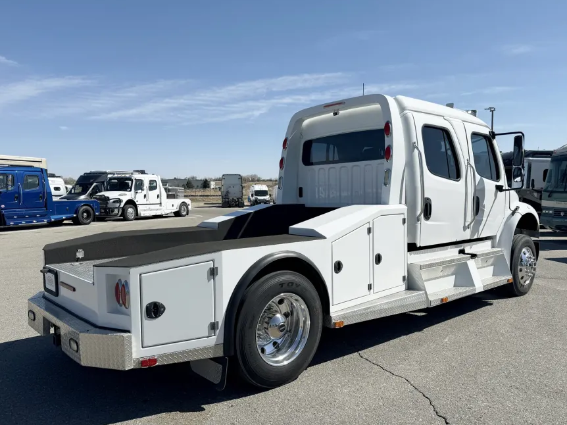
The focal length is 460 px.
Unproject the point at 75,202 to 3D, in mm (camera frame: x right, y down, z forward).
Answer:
(-8986, -439, 19715)

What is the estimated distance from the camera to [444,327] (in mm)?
5323

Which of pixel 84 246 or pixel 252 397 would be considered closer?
pixel 252 397

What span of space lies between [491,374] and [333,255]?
1.72m

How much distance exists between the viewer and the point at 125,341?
2.97m

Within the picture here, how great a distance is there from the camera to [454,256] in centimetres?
549

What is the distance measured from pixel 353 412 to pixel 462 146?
12.6 ft

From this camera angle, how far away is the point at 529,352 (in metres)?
4.49

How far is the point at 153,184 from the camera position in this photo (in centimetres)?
2377

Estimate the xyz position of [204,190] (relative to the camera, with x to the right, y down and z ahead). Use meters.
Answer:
(-12.16, -3.38, 70.01)

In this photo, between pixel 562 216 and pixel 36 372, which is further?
pixel 562 216

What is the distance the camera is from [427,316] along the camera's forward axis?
584 centimetres

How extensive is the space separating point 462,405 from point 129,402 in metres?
2.52

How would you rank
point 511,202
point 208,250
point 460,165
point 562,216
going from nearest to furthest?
point 208,250 → point 460,165 → point 511,202 → point 562,216

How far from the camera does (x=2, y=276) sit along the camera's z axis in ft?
27.4

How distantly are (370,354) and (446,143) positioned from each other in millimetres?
2785

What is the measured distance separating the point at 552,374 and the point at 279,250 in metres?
2.64

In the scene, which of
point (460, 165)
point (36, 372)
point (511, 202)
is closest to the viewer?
point (36, 372)

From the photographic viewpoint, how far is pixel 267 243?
11.9 feet

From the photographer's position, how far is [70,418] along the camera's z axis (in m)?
3.22

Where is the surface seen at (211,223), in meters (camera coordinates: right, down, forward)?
(-0.85, 0.13, 5.36)

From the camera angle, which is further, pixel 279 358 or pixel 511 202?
pixel 511 202

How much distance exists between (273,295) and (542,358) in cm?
277
